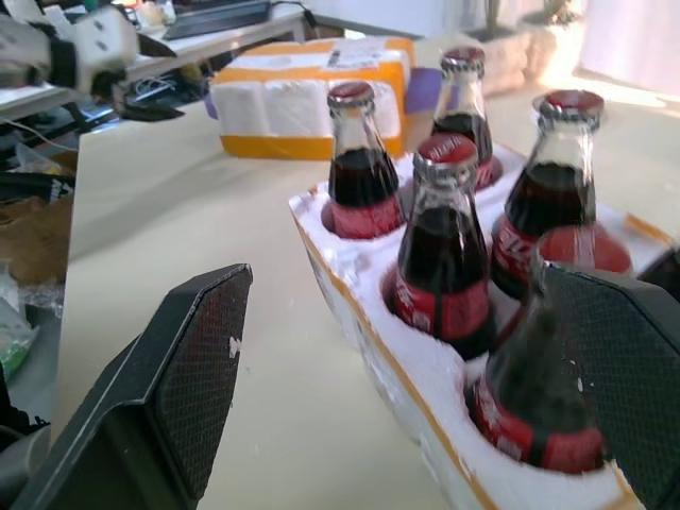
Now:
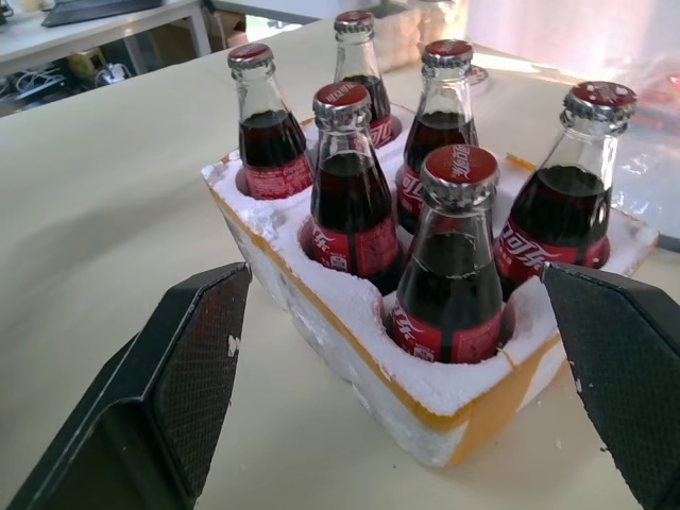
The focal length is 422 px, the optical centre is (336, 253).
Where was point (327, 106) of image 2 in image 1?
[429, 163]
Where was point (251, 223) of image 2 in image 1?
[333, 266]
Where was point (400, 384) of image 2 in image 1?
[481, 484]
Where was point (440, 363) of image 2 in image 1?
[529, 466]
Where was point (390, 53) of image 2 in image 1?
[492, 79]
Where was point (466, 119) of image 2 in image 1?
[585, 179]
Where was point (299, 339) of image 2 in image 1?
[368, 385]
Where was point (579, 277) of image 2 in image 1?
on the gripper
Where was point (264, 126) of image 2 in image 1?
[356, 167]
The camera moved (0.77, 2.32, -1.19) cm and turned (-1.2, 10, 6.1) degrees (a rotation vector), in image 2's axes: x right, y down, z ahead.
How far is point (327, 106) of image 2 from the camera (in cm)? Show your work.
In image 1: (429, 163)
Lens distortion: small
Without the rotation = (429, 163) rotated by (1.2, -10, -6.1) degrees = (344, 150)
Disparity in y = 150 - 106 = 44 px
Pixels from centre = 150 - 253 = -103 px
Depth = (focal length * move down - pixels from centre * move ahead) / disparity = (422 * 2.32 - (-103) * (-1.19)) / 44 = (979.04 - 122.57) / 44 = 856.47 / 44 = 19.5 cm
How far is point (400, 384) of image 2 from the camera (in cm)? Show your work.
In image 1: (481, 484)
Lens distortion: small
Without the rotation = (481, 484) rotated by (1.2, -10, -6.1) degrees = (423, 450)
Disparity in y = 450 - 384 = 66 px
Pixels from centre = 450 - 253 = 197 px
Depth = (focal length * move down - pixels from centre * move ahead) / disparity = (422 * 2.32 - 197 * (-1.19)) / 66 = (979.04 - (-234.43)) / 66 = 1213.47 / 66 = 18.4 cm
